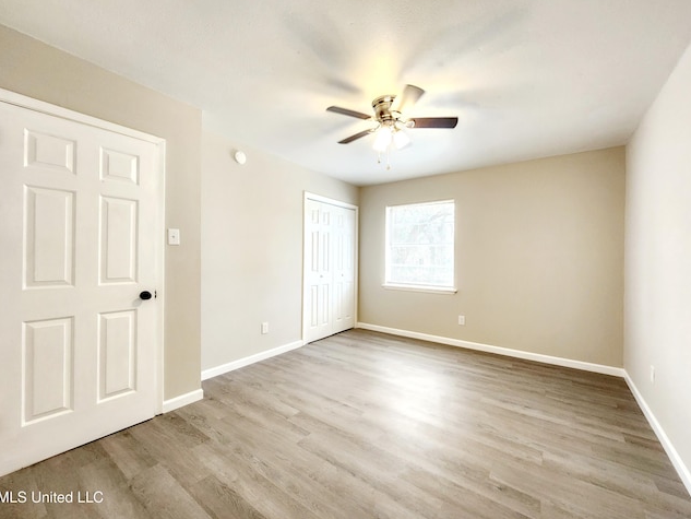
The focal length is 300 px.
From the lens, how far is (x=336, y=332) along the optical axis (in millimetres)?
4693

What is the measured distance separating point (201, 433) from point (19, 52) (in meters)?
2.52

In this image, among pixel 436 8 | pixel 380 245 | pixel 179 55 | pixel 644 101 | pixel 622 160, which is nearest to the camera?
pixel 436 8

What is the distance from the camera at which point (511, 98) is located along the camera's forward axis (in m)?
2.22

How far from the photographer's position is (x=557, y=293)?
344 cm

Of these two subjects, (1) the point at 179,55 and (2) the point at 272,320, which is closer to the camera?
(1) the point at 179,55

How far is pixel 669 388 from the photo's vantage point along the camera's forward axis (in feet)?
6.16

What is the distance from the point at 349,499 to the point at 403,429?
2.40ft

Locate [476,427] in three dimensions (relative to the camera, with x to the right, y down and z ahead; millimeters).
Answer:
(948, 1217, 2148)

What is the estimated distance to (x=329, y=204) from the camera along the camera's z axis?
4479mm

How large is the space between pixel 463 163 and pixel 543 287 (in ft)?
5.86

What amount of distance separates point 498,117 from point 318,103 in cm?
152

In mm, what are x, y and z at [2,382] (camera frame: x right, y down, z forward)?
(-1857, 669, 1603)

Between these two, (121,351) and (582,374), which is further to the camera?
(582,374)

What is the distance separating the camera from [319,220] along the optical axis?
430 cm

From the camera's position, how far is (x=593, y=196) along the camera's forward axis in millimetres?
3233

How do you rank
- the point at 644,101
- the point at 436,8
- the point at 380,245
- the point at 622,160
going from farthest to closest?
1. the point at 380,245
2. the point at 622,160
3. the point at 644,101
4. the point at 436,8

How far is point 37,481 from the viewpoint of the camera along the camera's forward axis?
1.58m

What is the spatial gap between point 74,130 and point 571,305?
470cm

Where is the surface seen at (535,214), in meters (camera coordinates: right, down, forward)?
(2.29, -0.54, 3.57)

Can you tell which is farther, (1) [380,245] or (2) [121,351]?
(1) [380,245]

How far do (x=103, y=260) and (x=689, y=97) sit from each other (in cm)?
366

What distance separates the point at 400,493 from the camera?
1.54m
